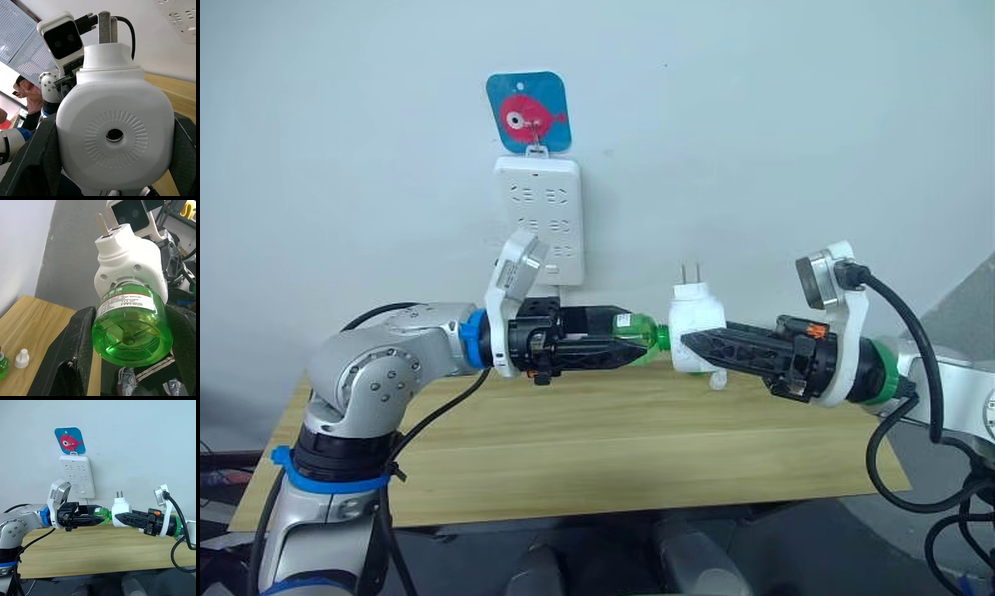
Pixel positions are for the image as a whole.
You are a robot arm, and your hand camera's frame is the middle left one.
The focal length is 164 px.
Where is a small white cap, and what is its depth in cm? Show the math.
Position in the image: (22, 358)
Endpoints: (20, 368), (25, 348)
Span in the image = sqrt((25 - 20)**2 + (368 - 348)**2) = 21 px
Real span ~ 4.5 cm
Depth = focal length * real span / span in the image = 164 * 4.5 / 21 = 35.1 cm
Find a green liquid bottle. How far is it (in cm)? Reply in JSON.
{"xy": [129, 330], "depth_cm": 8.5}
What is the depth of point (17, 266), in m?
0.47
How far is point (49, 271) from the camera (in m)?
0.73
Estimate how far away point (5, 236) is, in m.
0.36
